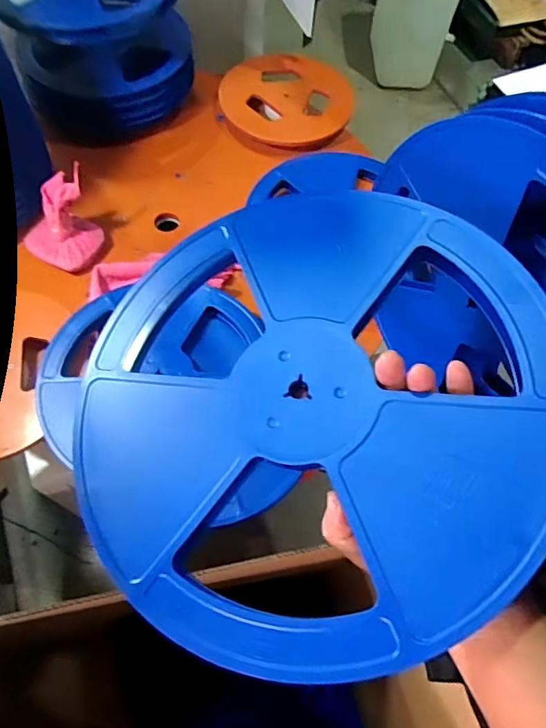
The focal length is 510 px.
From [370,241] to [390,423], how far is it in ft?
0.46

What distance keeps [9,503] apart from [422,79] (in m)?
1.75

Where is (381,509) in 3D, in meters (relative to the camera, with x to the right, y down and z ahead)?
(0.062, 0.084, 0.292)

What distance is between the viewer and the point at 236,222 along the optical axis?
0.41 m

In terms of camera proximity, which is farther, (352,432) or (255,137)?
(255,137)

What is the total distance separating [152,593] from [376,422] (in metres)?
0.17

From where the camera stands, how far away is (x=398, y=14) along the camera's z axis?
150.9 centimetres

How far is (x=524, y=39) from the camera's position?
5.510 ft

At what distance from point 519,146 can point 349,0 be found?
6.258 ft

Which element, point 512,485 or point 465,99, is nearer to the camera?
point 512,485

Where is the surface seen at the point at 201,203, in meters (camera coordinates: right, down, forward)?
(-0.133, -0.298, 0.940)

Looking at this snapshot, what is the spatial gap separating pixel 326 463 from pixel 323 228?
0.18 metres

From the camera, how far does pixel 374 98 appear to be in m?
1.61

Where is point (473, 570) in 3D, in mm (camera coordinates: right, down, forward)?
(107, 110, 270)

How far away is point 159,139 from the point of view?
3.145ft

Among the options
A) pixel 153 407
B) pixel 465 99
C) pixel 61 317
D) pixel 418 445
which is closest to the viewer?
pixel 418 445

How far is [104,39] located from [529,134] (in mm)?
766

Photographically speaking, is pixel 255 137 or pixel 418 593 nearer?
pixel 418 593

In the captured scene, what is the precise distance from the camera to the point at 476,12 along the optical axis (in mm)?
1669

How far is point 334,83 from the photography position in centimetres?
102.8

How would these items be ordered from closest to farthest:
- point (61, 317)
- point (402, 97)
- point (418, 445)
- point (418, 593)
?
point (418, 593) → point (418, 445) → point (61, 317) → point (402, 97)

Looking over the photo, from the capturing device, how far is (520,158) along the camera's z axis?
374 millimetres

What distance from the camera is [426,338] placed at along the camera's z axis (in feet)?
1.84
